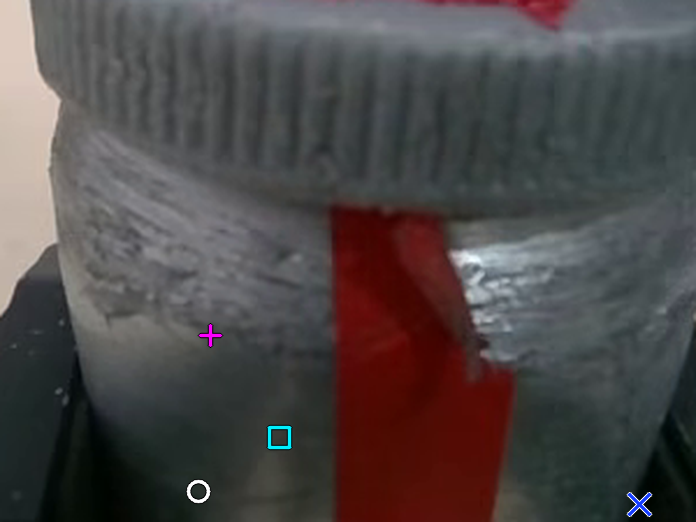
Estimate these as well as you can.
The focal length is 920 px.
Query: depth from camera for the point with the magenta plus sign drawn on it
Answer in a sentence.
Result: From the viewpoint of this photo, the point with the magenta plus sign drawn on it is 0.057 m away.
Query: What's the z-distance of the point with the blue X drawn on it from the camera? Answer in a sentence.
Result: Looking through the camera, the point with the blue X drawn on it is about 0.069 m away.
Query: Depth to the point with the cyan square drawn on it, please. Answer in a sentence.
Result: The camera's distance to the point with the cyan square drawn on it comes out to 0.058 m.
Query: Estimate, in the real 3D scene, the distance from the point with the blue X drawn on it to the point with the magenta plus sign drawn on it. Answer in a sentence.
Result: Measured point to point, the point with the blue X drawn on it and the point with the magenta plus sign drawn on it are 0.034 m apart.
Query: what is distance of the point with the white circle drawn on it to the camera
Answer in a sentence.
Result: In this image, the depth of the point with the white circle drawn on it is roughly 0.062 m.
